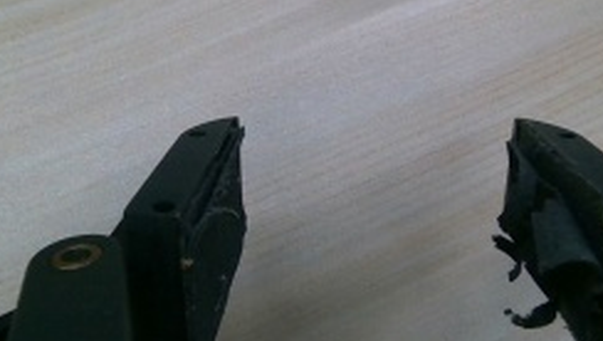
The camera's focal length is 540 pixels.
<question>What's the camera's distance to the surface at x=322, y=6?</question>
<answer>6.0 inches.</answer>
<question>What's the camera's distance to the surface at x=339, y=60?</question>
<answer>5.8 inches.</answer>
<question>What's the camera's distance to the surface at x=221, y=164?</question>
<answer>3.5 inches.</answer>
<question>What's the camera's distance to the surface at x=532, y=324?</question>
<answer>4.9 inches.</answer>
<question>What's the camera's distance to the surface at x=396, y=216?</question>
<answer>5.3 inches.</answer>
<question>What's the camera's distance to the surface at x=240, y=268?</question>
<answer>5.1 inches.</answer>
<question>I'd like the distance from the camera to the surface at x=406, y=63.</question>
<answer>5.8 inches.</answer>
